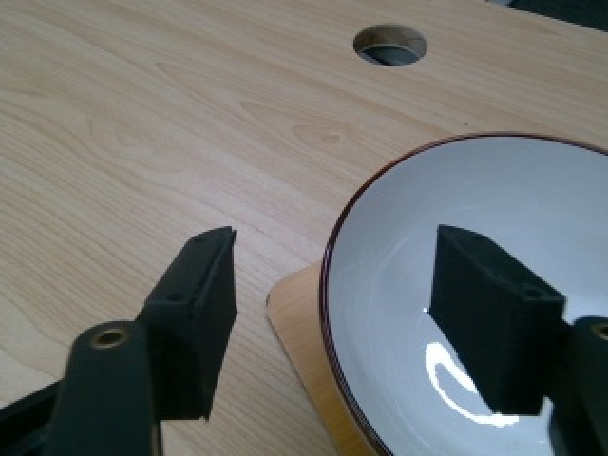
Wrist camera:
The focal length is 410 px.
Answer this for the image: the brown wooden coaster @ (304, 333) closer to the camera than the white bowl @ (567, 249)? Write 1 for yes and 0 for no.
0
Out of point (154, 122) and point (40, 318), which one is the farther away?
Point (154, 122).
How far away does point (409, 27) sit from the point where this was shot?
289 mm.
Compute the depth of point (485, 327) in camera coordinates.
79 mm.
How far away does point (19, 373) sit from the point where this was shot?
164 mm.
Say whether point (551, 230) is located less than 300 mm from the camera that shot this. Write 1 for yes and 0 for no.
1
